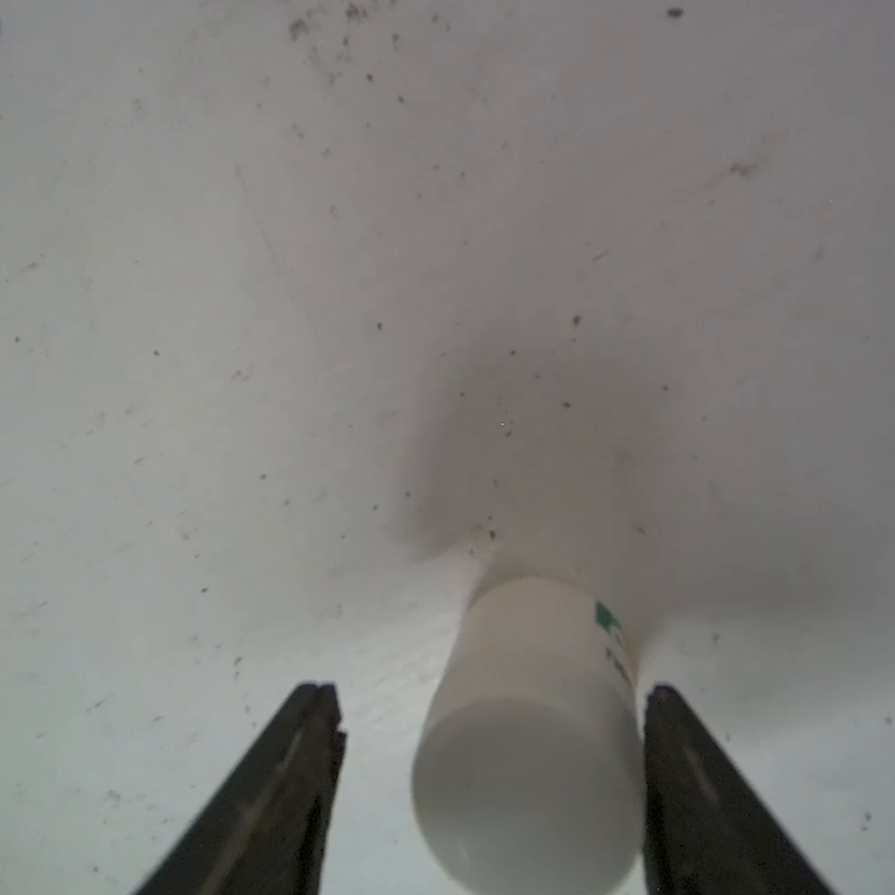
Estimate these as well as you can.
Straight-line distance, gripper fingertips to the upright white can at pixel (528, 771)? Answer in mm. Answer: 15
